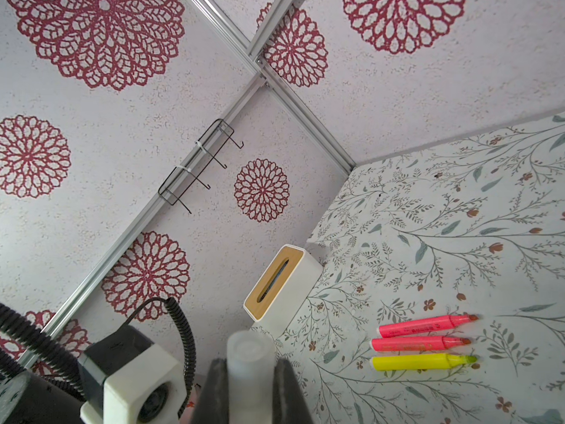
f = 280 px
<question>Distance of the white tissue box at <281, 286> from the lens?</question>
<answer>Roughly 59.9 centimetres.</answer>
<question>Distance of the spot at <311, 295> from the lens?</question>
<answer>Roughly 60.7 centimetres.</answer>
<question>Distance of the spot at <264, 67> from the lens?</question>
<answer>Roughly 79.1 centimetres.</answer>
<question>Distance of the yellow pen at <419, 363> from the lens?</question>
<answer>Roughly 35.2 centimetres.</answer>
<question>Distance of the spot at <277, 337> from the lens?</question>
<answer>Roughly 59.2 centimetres.</answer>
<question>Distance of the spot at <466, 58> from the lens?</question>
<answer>Roughly 51.4 centimetres.</answer>
